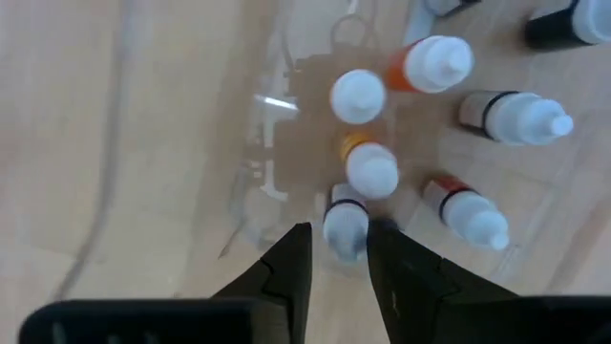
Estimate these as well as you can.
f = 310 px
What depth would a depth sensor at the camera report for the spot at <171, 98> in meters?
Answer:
The z-distance from the camera to the spot at <171, 98> is 0.137 m.
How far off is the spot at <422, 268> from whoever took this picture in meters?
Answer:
The distance from the camera to the spot at <422, 268> is 0.069 m.
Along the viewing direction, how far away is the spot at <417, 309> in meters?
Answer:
From the lens, the spot at <417, 309> is about 0.066 m away.
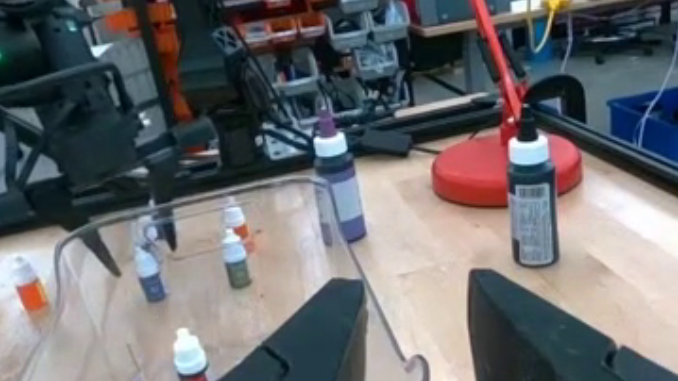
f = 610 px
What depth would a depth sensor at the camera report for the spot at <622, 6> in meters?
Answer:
The z-distance from the camera to the spot at <622, 6> is 2.466 m.
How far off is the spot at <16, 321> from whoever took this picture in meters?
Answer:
The distance from the camera to the spot at <16, 321> is 0.529 m.
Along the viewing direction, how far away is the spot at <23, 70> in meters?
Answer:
From the lens, the spot at <23, 70> is about 0.426 m away.
